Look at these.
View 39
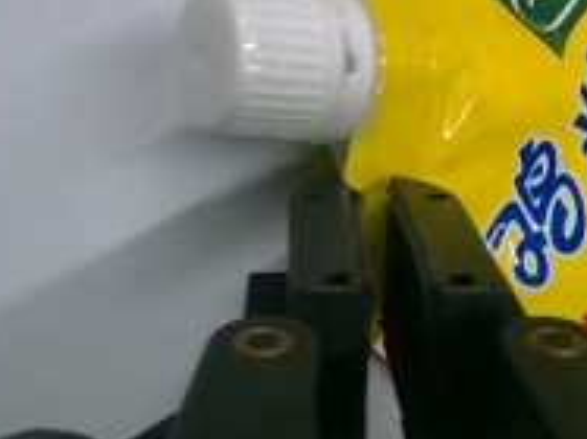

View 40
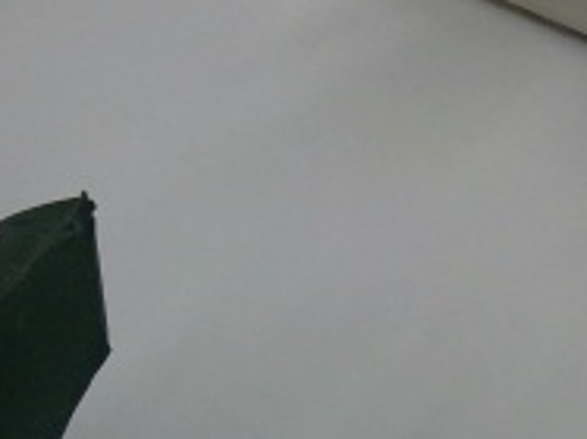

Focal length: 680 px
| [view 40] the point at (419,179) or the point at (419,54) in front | point at (419,179) |
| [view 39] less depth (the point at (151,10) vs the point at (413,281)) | point at (413,281) |
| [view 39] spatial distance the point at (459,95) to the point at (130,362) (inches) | 2.4 |
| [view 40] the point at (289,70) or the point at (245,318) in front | point at (245,318) |
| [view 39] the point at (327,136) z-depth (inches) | 3.6 |
